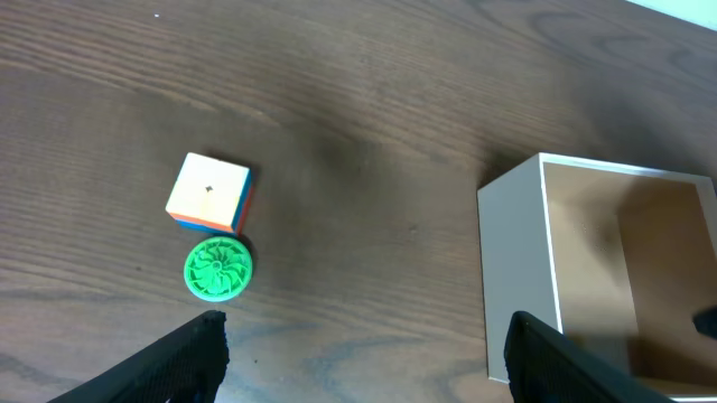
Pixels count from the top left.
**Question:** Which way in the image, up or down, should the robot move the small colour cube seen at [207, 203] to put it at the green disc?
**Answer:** down

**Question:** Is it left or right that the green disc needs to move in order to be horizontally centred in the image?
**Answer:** right

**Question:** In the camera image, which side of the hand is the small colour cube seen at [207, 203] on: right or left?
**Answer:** left

